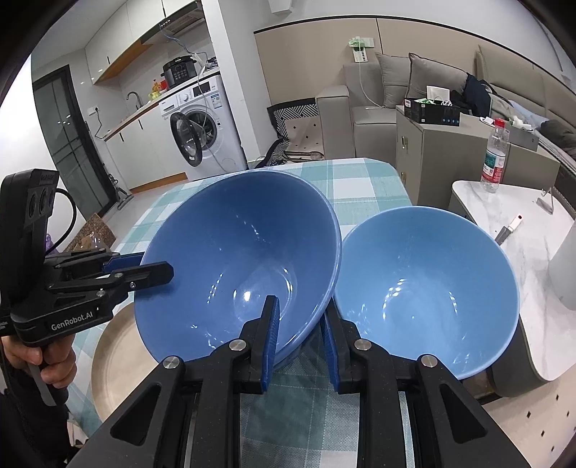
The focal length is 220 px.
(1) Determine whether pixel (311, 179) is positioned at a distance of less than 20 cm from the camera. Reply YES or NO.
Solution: NO
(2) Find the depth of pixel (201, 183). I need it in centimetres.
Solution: 58.4 cm
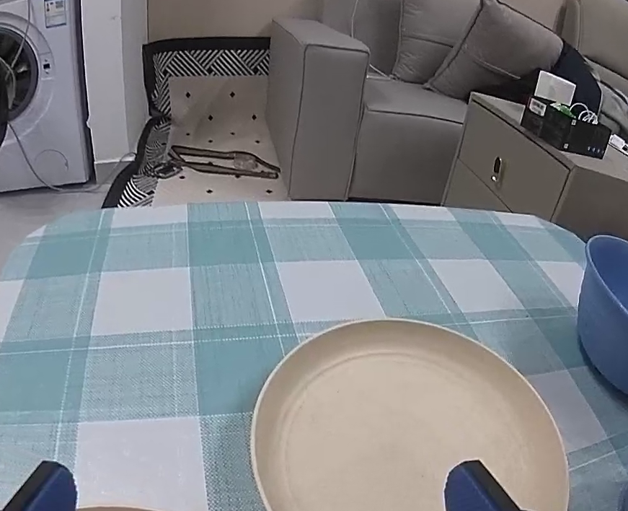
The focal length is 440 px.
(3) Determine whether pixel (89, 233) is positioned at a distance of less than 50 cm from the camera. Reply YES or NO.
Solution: YES
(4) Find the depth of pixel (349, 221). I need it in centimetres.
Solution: 46.5 cm
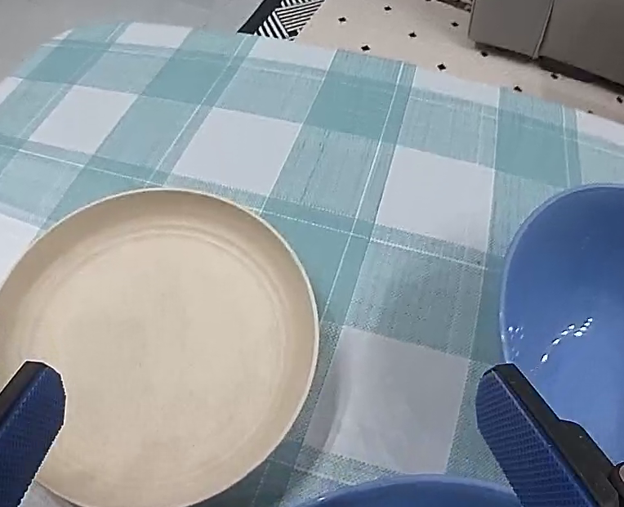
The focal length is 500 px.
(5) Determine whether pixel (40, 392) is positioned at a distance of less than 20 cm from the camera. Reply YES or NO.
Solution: YES
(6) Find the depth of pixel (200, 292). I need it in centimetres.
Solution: 29.6 cm
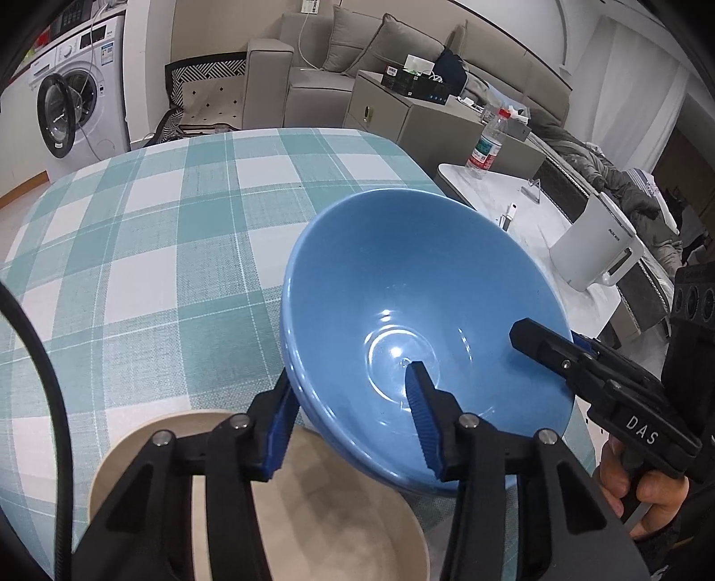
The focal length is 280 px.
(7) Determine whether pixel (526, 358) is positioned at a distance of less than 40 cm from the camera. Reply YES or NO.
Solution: YES
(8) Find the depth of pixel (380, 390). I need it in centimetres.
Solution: 16.3 cm
